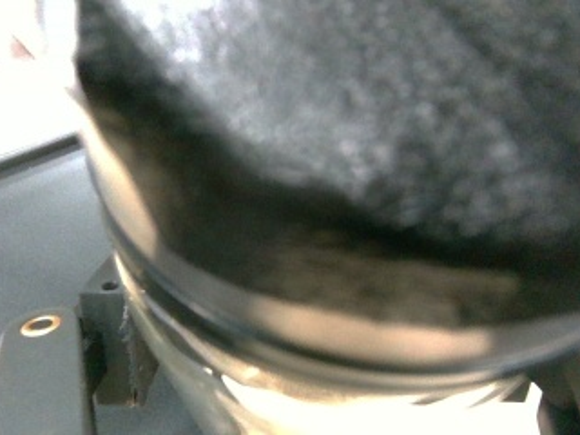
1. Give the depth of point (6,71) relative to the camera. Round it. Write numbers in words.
eleven inches
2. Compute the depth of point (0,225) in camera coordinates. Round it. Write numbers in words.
seven inches
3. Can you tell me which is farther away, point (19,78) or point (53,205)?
point (19,78)
